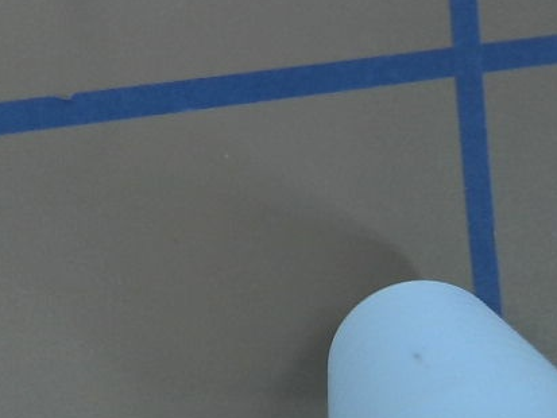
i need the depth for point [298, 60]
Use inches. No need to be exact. roughly 8 inches
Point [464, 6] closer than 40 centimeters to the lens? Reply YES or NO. YES
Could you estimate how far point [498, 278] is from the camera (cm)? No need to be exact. roughly 23 centimeters
